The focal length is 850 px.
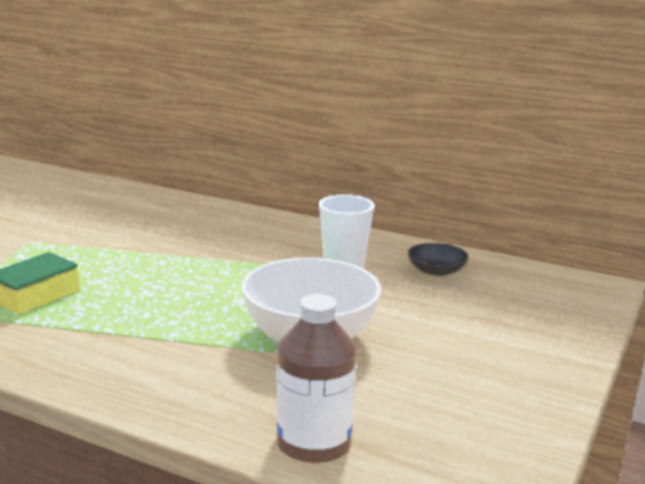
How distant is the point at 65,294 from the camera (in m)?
1.02

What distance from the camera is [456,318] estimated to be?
101.4cm

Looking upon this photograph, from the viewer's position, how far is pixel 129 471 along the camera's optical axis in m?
1.91

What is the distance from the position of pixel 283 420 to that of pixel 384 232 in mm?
560

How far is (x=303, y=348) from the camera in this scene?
714mm

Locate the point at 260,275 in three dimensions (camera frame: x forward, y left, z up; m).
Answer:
(0.974, 0.071, -0.039)

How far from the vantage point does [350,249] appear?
3.465ft

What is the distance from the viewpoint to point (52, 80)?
1719mm

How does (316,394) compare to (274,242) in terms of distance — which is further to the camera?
(274,242)

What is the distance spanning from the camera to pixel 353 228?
3.421 feet

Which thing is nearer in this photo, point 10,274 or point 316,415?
point 316,415

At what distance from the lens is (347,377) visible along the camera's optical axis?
72.6cm

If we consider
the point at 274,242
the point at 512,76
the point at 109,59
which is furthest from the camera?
the point at 109,59

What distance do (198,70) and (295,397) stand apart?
966 mm

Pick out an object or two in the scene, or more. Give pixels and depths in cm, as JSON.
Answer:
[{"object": "bowl", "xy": [306, 279], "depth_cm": 100.5}, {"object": "bottle", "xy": [316, 384], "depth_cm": 71.5}, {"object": "sponge", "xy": [33, 282], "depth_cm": 98.3}]

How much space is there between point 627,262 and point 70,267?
0.83 metres

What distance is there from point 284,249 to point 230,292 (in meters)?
0.16

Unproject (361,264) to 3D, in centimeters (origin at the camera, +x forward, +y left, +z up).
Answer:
(107.8, -5.0, -2.8)
